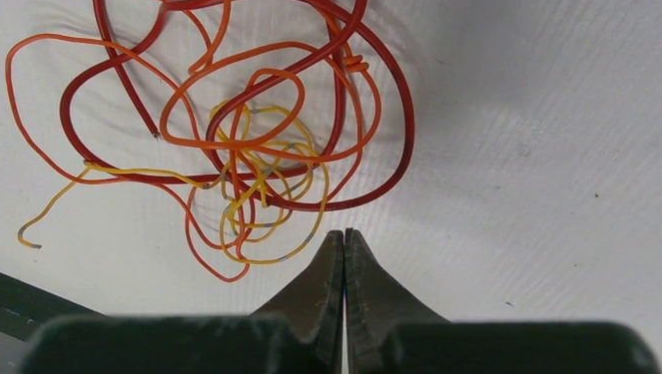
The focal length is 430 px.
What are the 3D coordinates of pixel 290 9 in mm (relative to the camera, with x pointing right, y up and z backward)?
(-13, 58, -142)

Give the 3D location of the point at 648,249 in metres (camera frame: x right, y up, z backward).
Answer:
(0.118, -0.023, -0.154)

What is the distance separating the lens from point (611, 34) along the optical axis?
0.12 metres

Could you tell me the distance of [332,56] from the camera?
0.14 m

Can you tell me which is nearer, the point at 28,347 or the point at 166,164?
the point at 166,164

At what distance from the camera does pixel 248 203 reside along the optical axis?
7.70 inches

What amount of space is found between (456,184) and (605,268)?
0.07 m

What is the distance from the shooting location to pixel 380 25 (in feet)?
0.44

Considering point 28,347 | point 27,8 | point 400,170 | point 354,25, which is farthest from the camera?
point 28,347

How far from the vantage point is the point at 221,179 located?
16.8 cm

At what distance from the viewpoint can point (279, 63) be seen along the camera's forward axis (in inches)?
6.11

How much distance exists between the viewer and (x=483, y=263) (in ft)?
0.60

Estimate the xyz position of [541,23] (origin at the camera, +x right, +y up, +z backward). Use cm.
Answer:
(6.0, 4.7, -12.0)

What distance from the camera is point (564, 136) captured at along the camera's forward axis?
0.14 m

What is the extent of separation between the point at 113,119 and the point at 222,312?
14.2 centimetres

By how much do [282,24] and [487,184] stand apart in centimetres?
9.3

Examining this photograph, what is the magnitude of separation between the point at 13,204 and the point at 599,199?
1.058 ft

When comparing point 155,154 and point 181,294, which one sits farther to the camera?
point 181,294

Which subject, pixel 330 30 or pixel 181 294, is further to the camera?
pixel 181 294

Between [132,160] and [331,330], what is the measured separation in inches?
7.01

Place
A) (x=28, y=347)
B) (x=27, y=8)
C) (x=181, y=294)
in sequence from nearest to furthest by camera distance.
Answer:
(x=27, y=8), (x=181, y=294), (x=28, y=347)

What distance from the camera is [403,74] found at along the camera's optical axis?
5.62 inches

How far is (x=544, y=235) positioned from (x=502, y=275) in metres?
0.03
